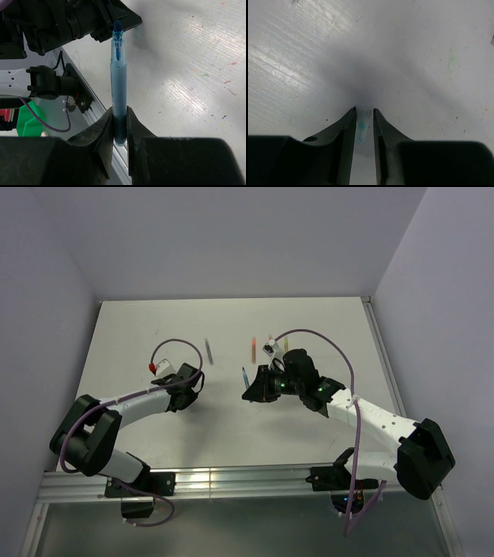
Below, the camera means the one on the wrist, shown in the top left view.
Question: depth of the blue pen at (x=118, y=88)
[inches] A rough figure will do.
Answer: About 4 in.

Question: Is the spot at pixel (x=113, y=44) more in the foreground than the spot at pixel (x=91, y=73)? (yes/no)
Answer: Yes.

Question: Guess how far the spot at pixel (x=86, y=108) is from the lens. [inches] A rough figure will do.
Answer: About 18 in.

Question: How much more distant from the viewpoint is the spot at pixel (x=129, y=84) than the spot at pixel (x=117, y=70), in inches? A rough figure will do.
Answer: About 10 in.

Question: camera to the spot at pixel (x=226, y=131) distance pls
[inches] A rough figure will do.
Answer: About 9 in.

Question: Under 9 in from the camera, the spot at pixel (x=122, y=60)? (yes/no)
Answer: Yes.

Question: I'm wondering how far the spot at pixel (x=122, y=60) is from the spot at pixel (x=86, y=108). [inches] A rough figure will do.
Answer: About 16 in.

